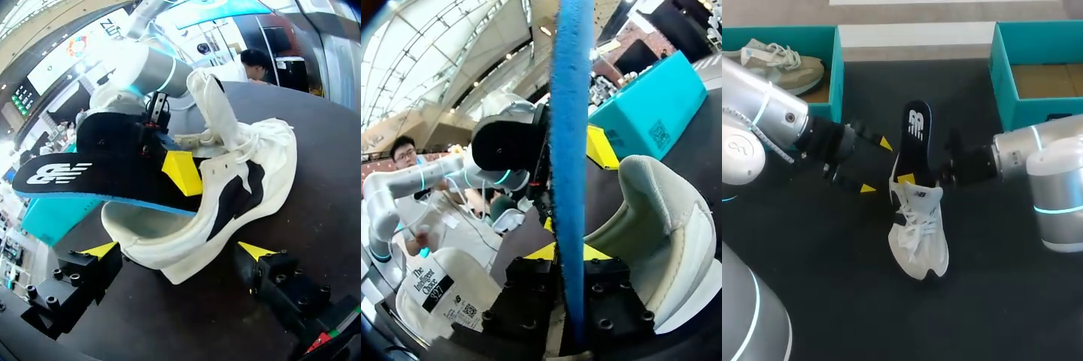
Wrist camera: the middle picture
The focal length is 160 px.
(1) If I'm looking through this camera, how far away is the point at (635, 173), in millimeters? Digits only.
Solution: 72
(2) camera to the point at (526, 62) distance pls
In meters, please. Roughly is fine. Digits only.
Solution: 5.11
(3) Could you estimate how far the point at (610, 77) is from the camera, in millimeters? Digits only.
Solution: 4493
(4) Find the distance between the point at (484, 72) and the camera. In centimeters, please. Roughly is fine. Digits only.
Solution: 463
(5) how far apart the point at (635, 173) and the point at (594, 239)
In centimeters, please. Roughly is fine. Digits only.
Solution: 7
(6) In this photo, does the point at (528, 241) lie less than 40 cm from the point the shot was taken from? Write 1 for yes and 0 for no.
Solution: 0
